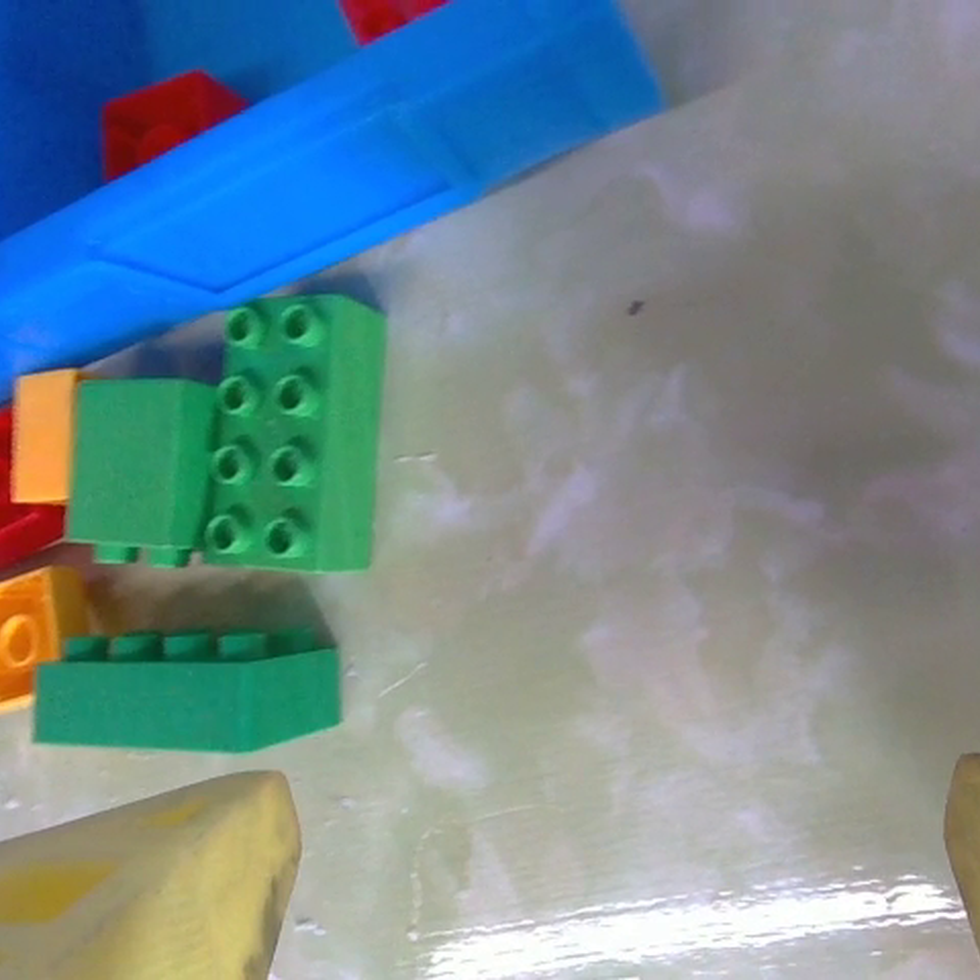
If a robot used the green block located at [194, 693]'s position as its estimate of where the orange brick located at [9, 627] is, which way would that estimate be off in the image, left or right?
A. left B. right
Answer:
B.
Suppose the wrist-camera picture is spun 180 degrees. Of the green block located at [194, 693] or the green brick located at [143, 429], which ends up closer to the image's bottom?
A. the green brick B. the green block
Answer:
A.
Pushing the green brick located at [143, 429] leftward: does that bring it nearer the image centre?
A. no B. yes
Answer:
A.
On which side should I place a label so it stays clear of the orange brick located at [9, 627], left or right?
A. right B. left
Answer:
A.
